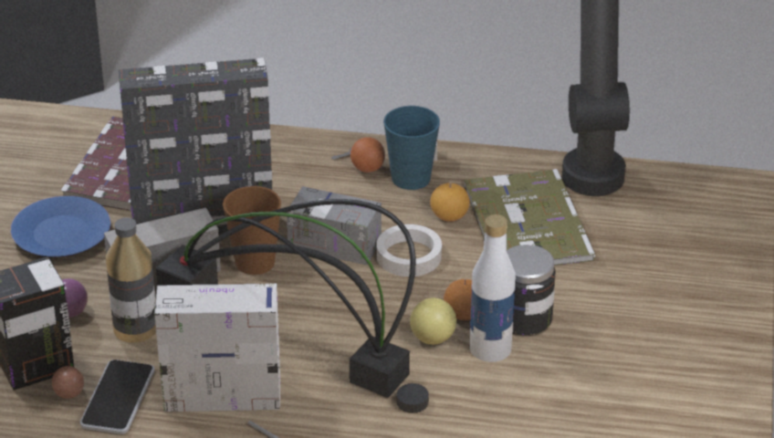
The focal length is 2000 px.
How distant is the box seen at (218, 347) from the phone seen at (117, 396)? Use meters.
0.19
Find out if the box seen at (218, 347) is farther than 4 metres from the camera
Nope
From this vantage point, how far off is the spot at (265, 190)? Use meters.
3.02
At what distance from the camera does the spot at (203, 295) appear? Use meters.
2.71
What is the depth value of the phone seen at (117, 396)? Use meters.
2.80
How far does the cup seen at (251, 234) lie from the point of view of this shot? Use meters.
2.97
From this vantage point, how far off is the spot at (503, 187)? Use meters.
3.19
Which is closer: the spot at (402, 142), the spot at (274, 109)?
spot at (402, 142)
